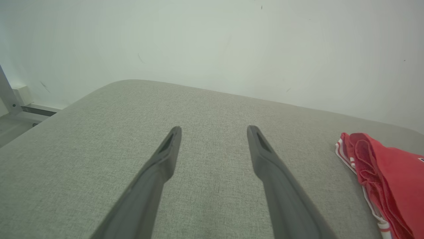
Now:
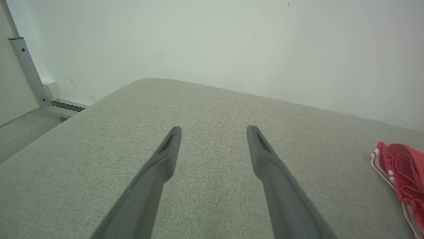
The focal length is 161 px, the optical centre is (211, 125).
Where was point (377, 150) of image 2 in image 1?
[340, 140]
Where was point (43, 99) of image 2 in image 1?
[13, 105]
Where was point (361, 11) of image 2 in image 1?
[326, 15]
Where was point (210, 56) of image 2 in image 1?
[188, 57]
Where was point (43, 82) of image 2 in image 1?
[12, 87]
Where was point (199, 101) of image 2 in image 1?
[177, 100]
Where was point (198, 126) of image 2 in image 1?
[174, 125]
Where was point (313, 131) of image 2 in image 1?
[284, 126]
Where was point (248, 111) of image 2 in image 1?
[225, 109]
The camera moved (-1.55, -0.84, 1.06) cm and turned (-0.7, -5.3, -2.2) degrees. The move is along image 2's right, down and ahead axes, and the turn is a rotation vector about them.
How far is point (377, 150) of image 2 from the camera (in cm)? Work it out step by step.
Match in image 1: (340, 140)
Lens distortion: too large to triangulate
Estimated depth ≈ 25.0 cm
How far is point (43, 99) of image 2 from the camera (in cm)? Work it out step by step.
Match in image 1: (13, 105)
Lens distortion: too large to triangulate
Estimated depth ≈ 69.0 cm
